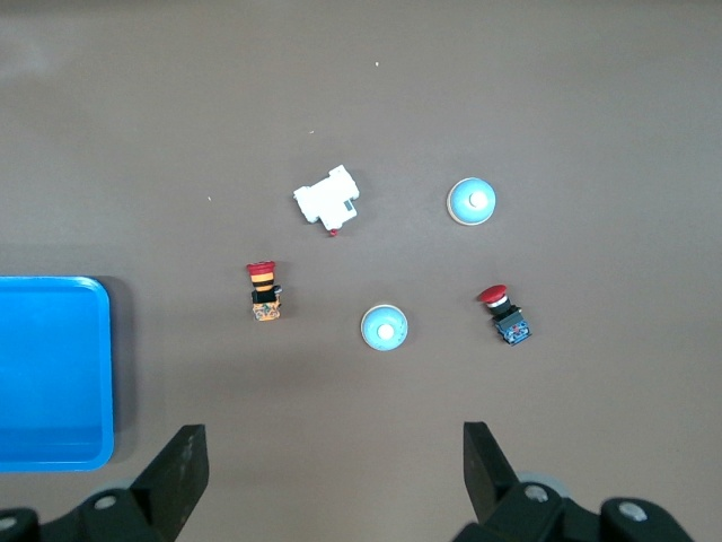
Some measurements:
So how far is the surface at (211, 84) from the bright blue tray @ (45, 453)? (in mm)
about 555 mm
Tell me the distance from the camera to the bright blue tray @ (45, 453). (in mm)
about 596 mm
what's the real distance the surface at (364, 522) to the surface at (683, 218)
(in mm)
about 622 mm
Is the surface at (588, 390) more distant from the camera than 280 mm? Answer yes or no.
yes
